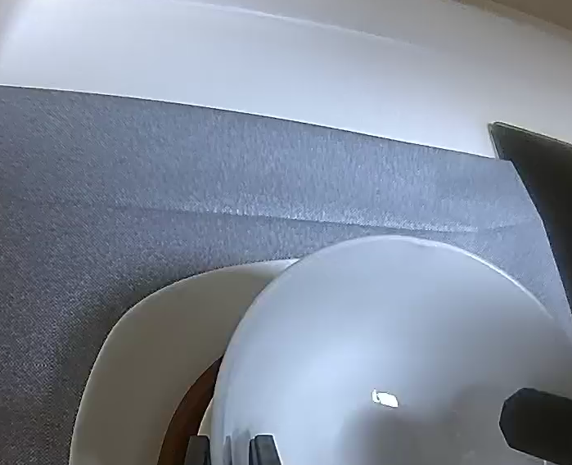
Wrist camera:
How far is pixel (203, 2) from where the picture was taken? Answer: Roughly 0.457 m.
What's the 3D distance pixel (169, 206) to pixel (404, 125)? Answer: Roughly 0.188 m.
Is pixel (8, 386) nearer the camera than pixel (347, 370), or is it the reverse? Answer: Pixel (347, 370).
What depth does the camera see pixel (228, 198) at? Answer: Roughly 0.337 m.
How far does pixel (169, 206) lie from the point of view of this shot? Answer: Roughly 0.323 m.
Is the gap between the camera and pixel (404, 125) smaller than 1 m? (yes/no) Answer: Yes.
